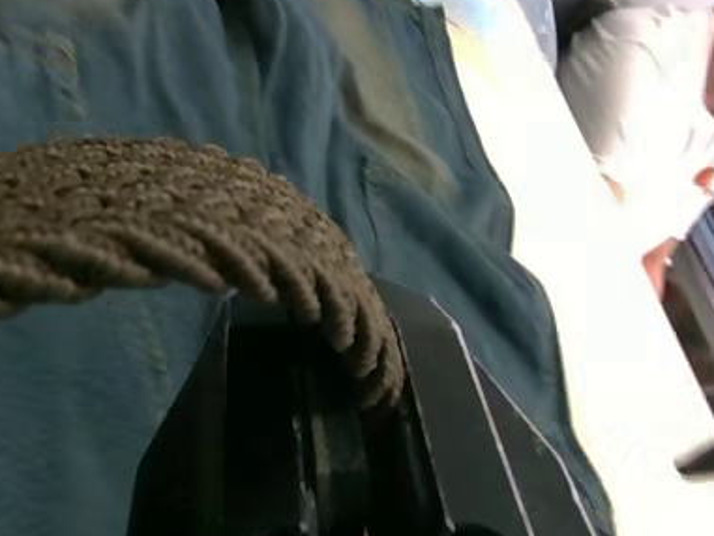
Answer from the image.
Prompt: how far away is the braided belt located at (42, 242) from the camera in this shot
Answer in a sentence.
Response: The distance between the camera and the braided belt located at (42, 242) comes out to 5.7 cm.

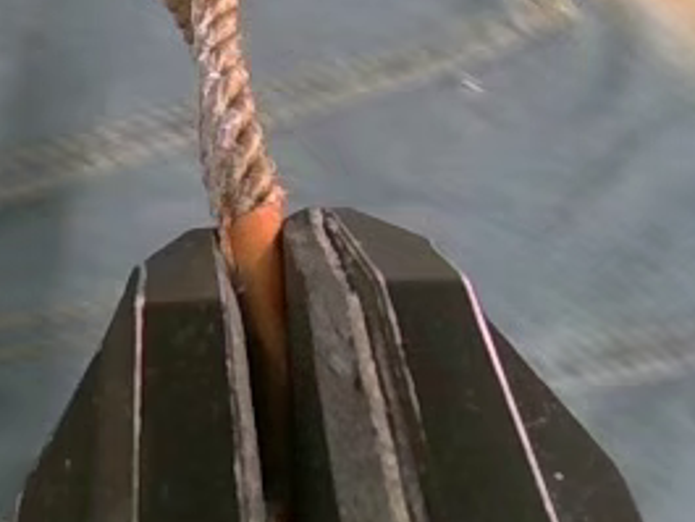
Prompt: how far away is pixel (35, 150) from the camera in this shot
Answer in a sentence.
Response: The distance between the camera and pixel (35, 150) comes out to 20.4 cm.

